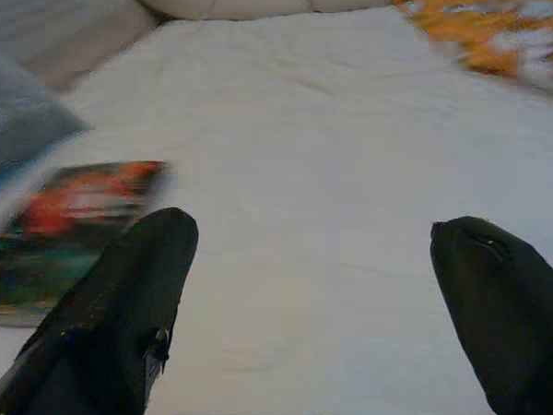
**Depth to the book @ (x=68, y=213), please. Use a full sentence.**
The book @ (x=68, y=213) has a depth from the camera of 395 mm.

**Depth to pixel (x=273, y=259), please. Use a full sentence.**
Pixel (x=273, y=259) has a depth from the camera of 333 mm.

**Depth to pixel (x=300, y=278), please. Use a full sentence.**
Pixel (x=300, y=278) has a depth from the camera of 315 mm.

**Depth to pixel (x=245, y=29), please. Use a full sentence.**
Pixel (x=245, y=29) has a depth from the camera of 948 mm.

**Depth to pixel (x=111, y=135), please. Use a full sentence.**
Pixel (x=111, y=135) has a depth from the camera of 544 mm.

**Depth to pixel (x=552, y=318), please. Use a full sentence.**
Pixel (x=552, y=318) has a depth from the camera of 61 mm.

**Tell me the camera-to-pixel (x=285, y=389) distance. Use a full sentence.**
The distance between the lens and pixel (x=285, y=389) is 254 mm.

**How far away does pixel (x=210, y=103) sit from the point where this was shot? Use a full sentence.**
In camera coordinates, pixel (x=210, y=103) has a depth of 606 mm.

